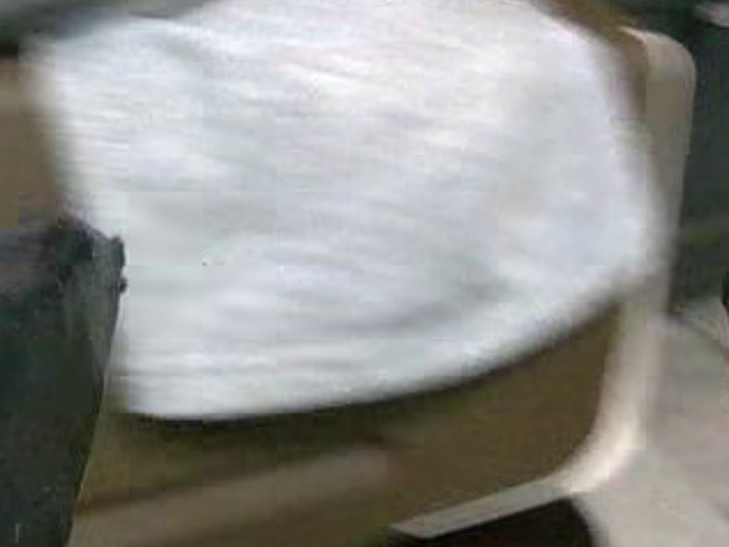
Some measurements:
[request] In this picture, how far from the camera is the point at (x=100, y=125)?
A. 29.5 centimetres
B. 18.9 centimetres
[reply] A
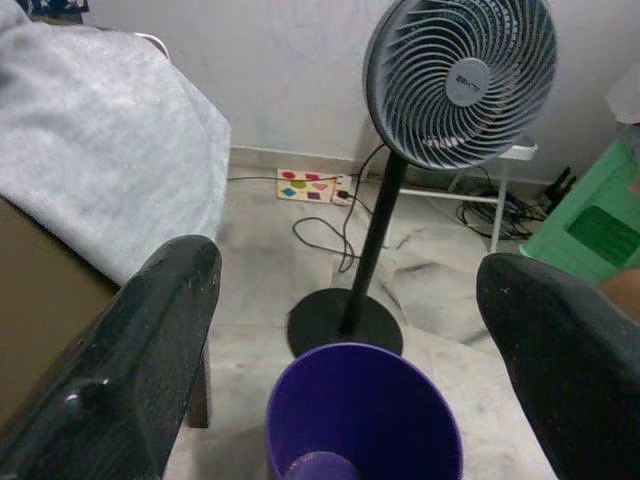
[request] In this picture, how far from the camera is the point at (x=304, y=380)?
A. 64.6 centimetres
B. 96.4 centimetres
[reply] A
